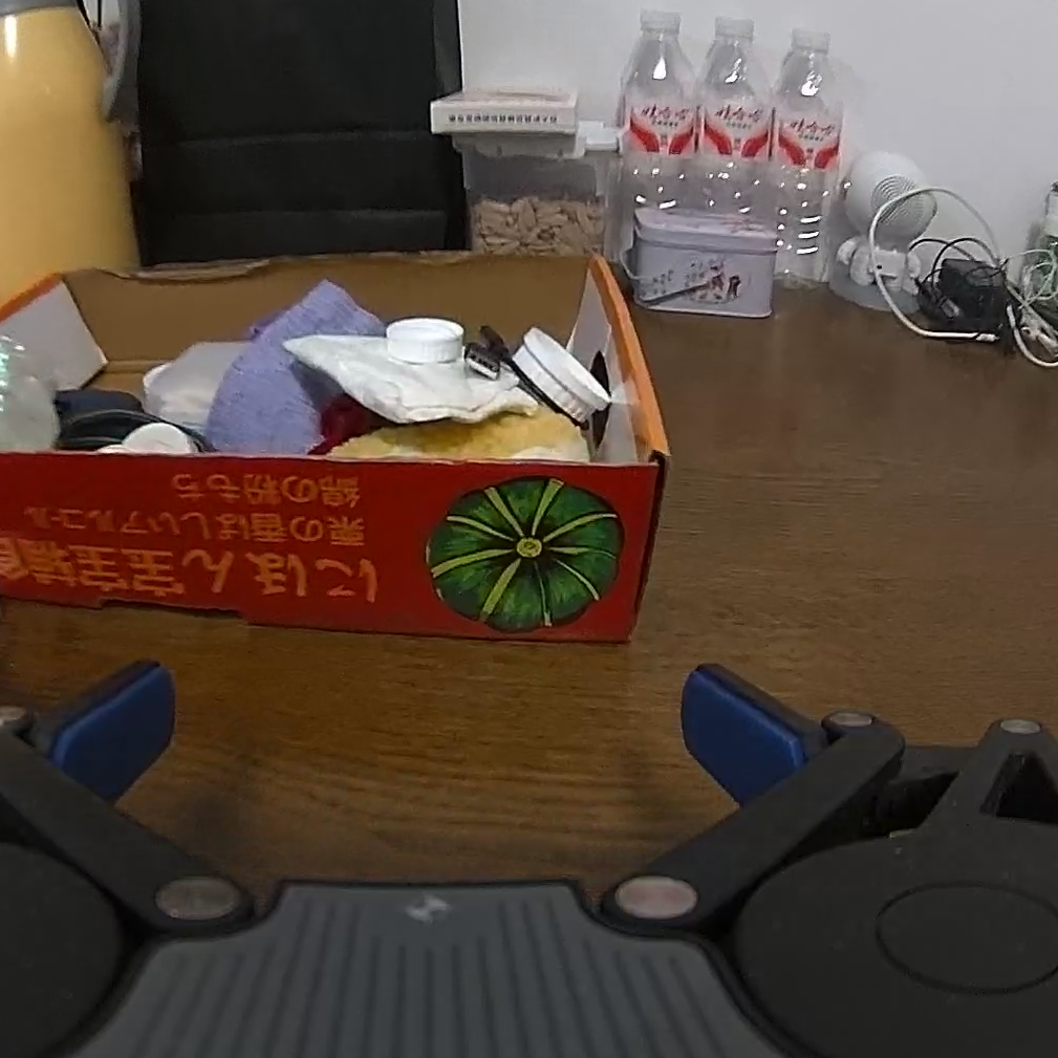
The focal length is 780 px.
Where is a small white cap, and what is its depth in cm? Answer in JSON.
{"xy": [414, 341], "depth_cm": 28.9}
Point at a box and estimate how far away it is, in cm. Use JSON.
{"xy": [268, 540], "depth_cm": 24.1}
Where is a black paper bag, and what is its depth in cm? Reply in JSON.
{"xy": [298, 57], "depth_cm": 51.9}
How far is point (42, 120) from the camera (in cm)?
43.7
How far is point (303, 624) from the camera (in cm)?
26.2
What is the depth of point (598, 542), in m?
0.228
